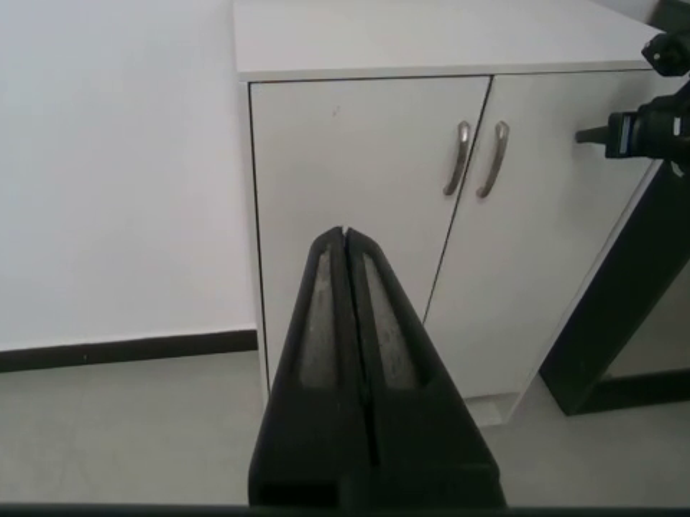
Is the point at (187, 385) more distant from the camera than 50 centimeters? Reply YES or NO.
YES

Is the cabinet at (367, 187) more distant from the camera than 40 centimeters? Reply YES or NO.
YES

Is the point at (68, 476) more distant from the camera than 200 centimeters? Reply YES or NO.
NO

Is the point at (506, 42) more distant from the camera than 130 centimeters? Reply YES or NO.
NO

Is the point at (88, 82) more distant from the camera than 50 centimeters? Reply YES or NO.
YES

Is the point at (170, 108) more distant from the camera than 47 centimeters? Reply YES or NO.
YES

